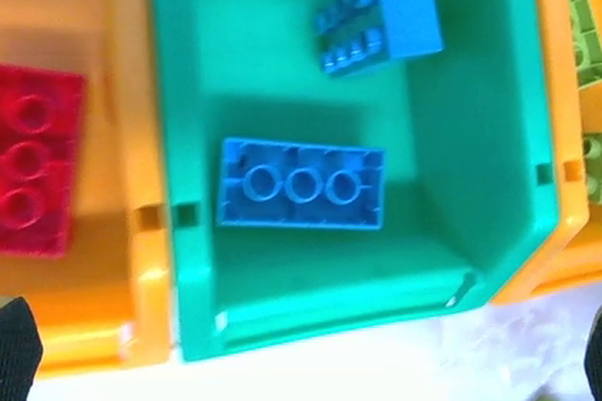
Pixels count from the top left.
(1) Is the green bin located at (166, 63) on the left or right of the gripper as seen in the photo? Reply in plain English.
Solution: I'm going with left.
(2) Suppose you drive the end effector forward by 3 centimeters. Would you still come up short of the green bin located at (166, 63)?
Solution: Yep.
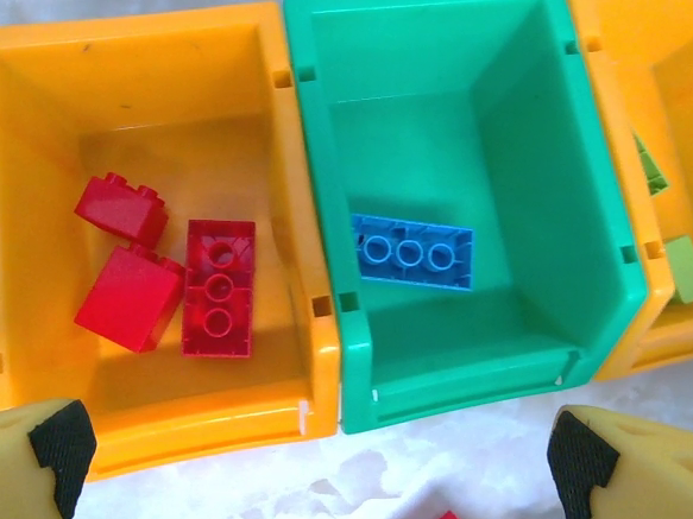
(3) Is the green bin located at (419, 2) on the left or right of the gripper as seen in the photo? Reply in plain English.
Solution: I'm going with right.
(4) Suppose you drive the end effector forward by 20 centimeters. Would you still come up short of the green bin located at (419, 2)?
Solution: Nope.
